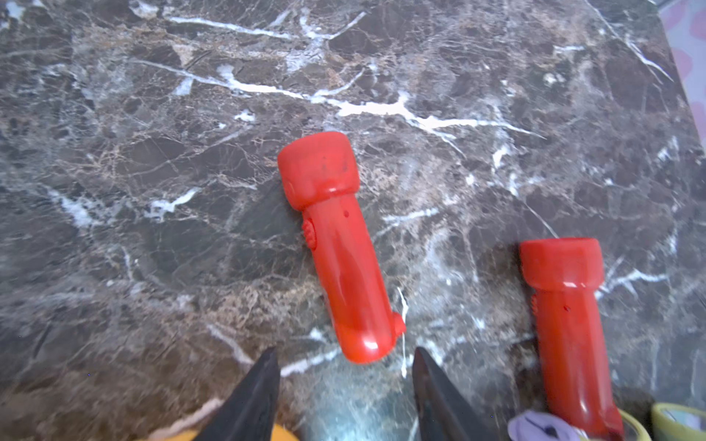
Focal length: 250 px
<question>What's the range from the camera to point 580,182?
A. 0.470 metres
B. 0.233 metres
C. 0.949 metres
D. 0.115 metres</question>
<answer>B.</answer>
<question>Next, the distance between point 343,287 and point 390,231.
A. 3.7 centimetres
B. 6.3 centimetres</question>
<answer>B.</answer>
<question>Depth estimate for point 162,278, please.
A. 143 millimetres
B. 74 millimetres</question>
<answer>A.</answer>
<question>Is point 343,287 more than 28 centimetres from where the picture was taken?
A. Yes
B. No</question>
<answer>B.</answer>
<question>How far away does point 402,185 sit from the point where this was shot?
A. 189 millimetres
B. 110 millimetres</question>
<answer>A.</answer>
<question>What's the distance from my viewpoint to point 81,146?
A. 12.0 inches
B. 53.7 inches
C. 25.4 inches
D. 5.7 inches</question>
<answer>D.</answer>
